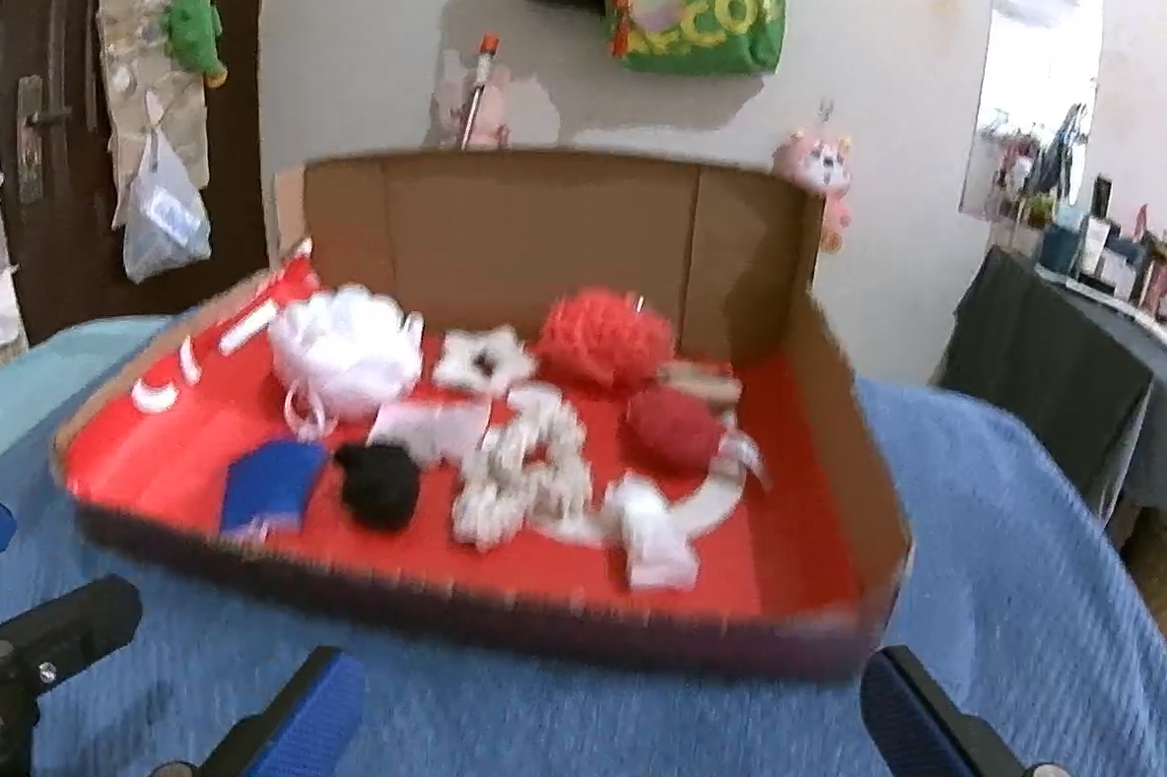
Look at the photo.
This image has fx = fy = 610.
Operator: What would you say the width of the red knit ball at (x=676, y=428) is (cm)?
Robot: 3.7 centimetres
Operator: What is the depth value of the white fluffy scrunchie at (x=507, y=490) (cm)?
Robot: 25.3 centimetres
Operator: Measure how far the red knit ball at (x=676, y=428) and the white fluffy scrunchie at (x=507, y=490) are from each other. I need it in cm.
Robot: 8.6 centimetres
